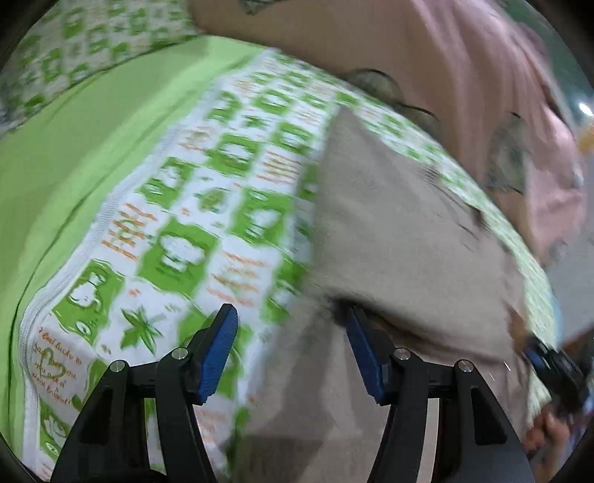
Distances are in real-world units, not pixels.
Straight-line distance, the point at (403, 146) to the point at (460, 227): 14 cm.
Of the point at (200, 414) and the point at (381, 311), the more remote from the camera is the point at (381, 311).
In camera coordinates, the point at (116, 263) has a depth of 10 cm.
Taking depth into account, the point at (116, 263) and the point at (180, 146) are 11 cm apart.
Of the point at (250, 143) and the point at (403, 146), the camera is closer to the point at (250, 143).
The point at (460, 227) is at a depth of 25 cm.
